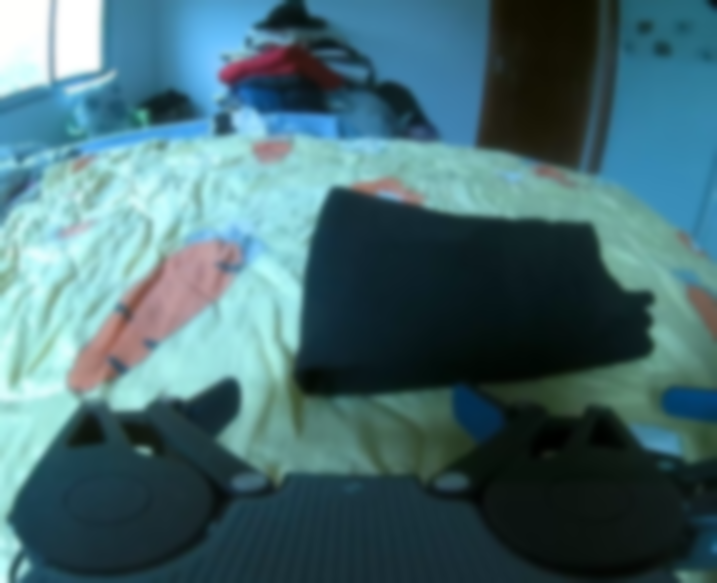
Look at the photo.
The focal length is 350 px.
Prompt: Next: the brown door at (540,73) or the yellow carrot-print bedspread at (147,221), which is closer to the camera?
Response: The yellow carrot-print bedspread

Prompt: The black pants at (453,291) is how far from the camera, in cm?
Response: 21.2 centimeters

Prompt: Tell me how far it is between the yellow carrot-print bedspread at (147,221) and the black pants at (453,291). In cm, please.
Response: 35.1 centimeters

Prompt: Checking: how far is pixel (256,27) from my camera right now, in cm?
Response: 159.9 centimeters

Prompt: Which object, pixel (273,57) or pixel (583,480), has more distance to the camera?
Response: Pixel (273,57)

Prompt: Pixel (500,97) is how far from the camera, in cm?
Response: 193.5 centimeters

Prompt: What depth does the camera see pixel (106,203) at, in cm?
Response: 41.1 centimeters

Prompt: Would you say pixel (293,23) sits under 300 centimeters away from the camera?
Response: Yes

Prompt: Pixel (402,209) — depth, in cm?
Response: 29.4 centimeters

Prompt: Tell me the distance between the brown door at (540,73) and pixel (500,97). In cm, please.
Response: 36.8 centimeters

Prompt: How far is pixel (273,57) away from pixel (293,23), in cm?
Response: 37.6 centimeters

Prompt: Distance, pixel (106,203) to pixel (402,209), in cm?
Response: 44.4 centimeters

